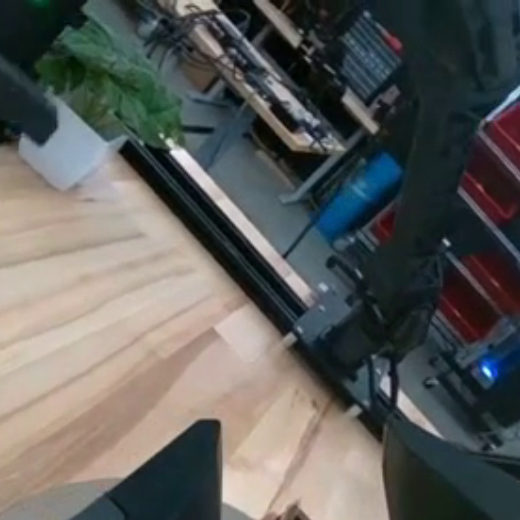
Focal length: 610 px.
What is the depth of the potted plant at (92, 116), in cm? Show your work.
Actual size: about 13.5 cm
Edge pixels: (38, 171), (148, 61)
Size in pixels = sqrt((148 - 38)^2 + (171 - 61)^2) = 156 px
Depth = focal length * actual size / size in pixels = 610 * 13.5 / 156 = 52.8 cm
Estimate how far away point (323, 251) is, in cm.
407.1
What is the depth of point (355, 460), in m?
0.623
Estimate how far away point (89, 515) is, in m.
0.070
